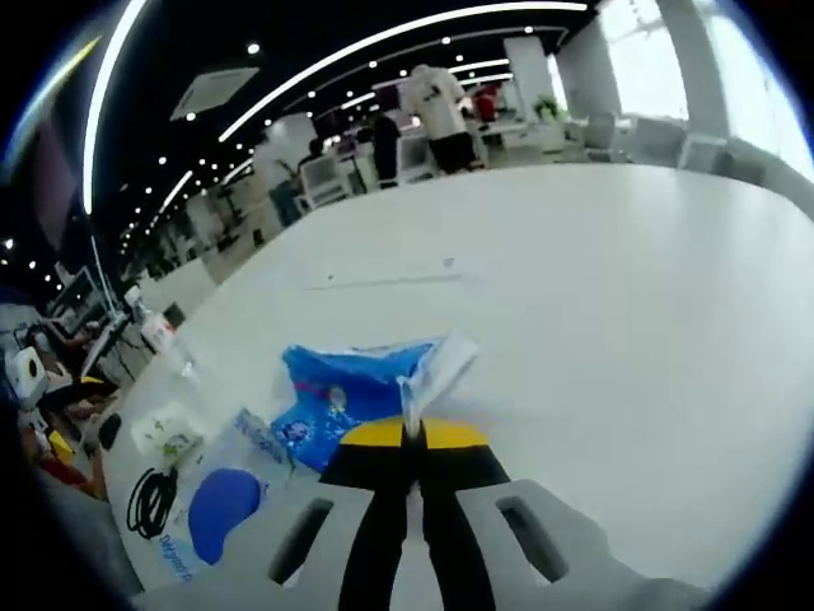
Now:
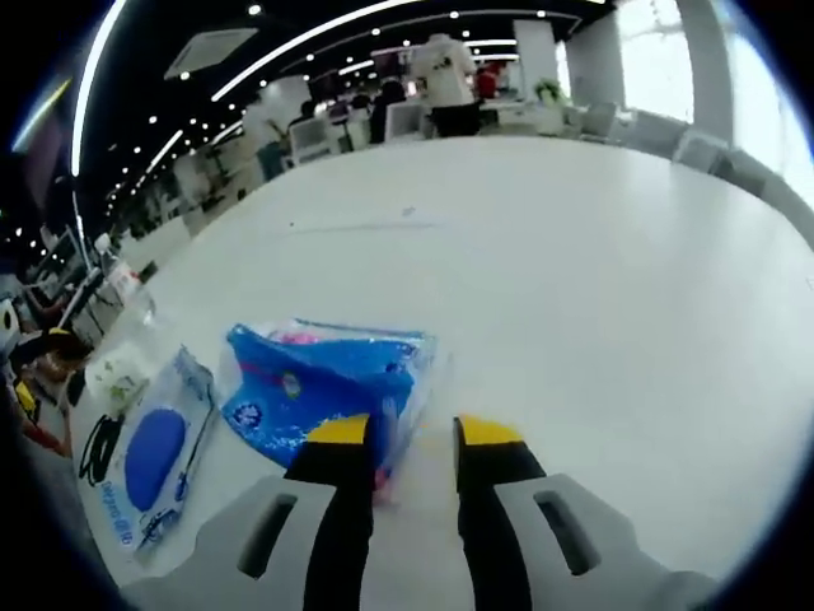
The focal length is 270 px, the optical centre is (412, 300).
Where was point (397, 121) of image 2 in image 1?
[405, 155]
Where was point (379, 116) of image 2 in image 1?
[386, 151]
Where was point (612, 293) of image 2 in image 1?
[635, 332]
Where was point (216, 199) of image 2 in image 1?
[231, 238]
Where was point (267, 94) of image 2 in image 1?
[273, 133]
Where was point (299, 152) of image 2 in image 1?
[312, 191]
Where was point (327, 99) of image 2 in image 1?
[333, 135]
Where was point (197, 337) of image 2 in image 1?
[249, 396]
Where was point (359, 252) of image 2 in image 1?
[404, 310]
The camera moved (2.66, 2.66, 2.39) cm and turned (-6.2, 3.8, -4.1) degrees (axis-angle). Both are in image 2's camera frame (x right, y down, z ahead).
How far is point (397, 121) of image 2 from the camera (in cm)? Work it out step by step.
Same point in image 1: (405, 155)
Lens distortion: too large to triangulate
Depth by eye ≈ 175.7 cm
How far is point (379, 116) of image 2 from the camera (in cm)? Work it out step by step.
Same point in image 1: (386, 151)
Lens distortion: too large to triangulate
Depth by eye ≈ 184.3 cm
